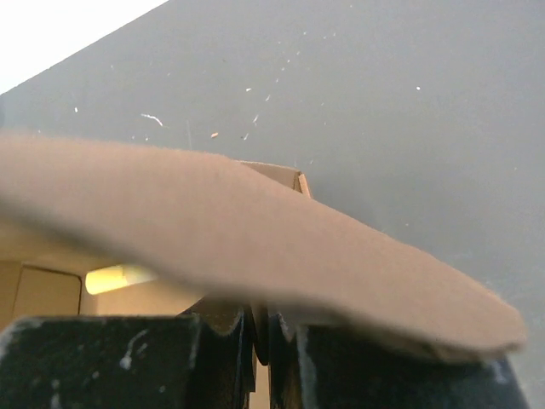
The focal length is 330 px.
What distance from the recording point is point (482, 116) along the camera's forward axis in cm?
27.6

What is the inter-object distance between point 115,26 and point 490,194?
0.533 m

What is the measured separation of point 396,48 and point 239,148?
18.4 cm

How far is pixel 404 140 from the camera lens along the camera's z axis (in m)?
0.289

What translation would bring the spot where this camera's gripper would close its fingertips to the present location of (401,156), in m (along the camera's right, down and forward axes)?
(0.114, -0.064, 0.136)

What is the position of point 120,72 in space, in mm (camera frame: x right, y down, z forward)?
(-205, -183, 446)

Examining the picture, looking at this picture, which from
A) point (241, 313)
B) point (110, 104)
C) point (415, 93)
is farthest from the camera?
point (110, 104)

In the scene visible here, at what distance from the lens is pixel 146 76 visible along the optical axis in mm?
427

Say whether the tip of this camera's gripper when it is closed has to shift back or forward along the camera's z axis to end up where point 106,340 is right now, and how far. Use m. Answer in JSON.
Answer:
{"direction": "back", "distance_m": 0.117}

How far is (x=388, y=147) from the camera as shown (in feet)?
0.955

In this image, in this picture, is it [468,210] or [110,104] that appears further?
[110,104]

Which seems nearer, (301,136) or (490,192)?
(490,192)

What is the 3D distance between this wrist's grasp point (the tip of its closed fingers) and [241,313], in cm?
7.0

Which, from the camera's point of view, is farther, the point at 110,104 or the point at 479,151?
the point at 110,104

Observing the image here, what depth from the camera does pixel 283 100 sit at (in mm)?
345

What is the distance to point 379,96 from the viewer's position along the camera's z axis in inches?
12.29

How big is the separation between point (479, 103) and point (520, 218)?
105 millimetres

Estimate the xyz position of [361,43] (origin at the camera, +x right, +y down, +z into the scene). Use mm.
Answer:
(92, -169, 342)

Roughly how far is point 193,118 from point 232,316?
33.3 centimetres

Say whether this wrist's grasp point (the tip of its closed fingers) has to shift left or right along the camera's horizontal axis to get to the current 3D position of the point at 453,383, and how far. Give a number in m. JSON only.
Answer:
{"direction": "right", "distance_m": 0.020}

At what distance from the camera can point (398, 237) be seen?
0.857 ft

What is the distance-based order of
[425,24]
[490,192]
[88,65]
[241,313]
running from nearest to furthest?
[241,313], [490,192], [425,24], [88,65]

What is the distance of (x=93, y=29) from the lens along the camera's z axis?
0.495 meters

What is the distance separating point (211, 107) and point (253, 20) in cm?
13.0

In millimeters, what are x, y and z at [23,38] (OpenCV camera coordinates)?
(-371, -251, 492)

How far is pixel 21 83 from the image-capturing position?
51.2 cm

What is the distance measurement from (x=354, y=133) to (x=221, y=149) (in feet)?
0.440
